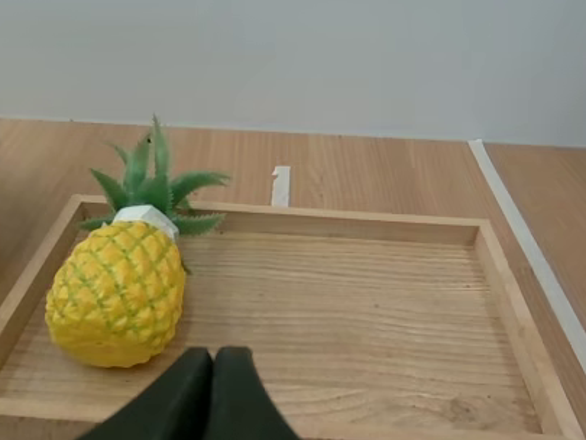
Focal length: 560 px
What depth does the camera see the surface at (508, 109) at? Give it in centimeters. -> about 47.0 centimeters
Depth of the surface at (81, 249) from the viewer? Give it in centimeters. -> about 24.8 centimeters
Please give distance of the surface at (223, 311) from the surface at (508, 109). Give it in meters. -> about 0.312 meters
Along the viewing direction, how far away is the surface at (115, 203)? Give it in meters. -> about 0.291 meters
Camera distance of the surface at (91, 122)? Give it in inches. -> about 19.1 inches
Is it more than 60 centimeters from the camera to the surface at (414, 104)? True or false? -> false
